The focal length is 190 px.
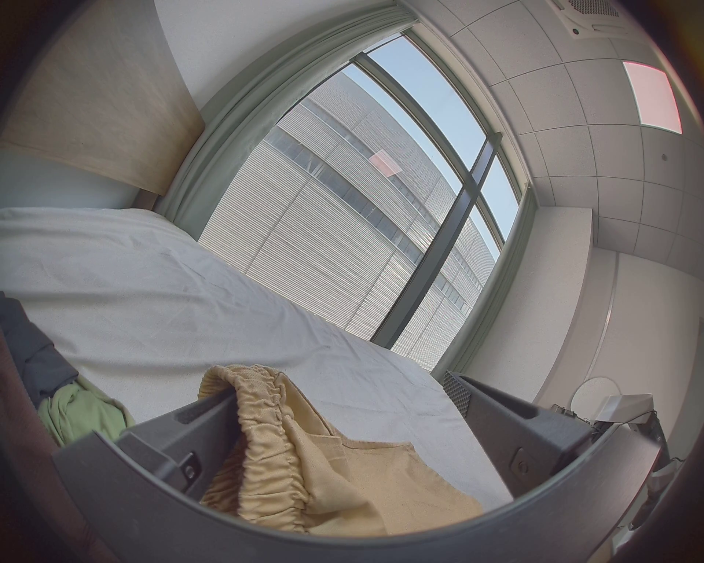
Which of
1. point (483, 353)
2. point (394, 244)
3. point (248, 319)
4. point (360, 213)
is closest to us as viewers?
point (248, 319)

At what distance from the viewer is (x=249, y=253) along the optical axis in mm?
949

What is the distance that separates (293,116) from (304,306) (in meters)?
1.161

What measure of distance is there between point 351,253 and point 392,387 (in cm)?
82.2

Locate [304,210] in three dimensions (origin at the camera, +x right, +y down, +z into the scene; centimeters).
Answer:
(-26.8, -41.0, 103.0)

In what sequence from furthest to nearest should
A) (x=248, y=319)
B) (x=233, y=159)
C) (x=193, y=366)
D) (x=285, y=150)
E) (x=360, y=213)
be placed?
(x=360, y=213), (x=285, y=150), (x=233, y=159), (x=248, y=319), (x=193, y=366)

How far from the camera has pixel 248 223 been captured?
915mm

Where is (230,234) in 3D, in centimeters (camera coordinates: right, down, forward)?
(-64.0, -24.9, 88.1)

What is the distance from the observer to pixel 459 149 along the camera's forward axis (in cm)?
142.4

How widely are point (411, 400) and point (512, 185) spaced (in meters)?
2.742

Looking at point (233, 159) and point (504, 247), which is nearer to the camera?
point (233, 159)

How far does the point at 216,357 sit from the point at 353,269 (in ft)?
3.368

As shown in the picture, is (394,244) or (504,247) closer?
(394,244)

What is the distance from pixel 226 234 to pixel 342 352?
0.830 m

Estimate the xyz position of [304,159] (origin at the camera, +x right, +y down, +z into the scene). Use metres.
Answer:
(-0.275, -0.703, 0.964)

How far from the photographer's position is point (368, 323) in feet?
4.535

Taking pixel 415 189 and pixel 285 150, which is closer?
pixel 285 150

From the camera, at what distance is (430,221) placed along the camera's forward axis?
143.7 cm

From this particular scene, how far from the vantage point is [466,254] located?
1584 mm

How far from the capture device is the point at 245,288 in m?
0.679

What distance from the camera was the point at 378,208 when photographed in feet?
4.009

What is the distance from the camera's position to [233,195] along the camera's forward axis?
84.7 cm

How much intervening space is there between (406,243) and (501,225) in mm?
1430
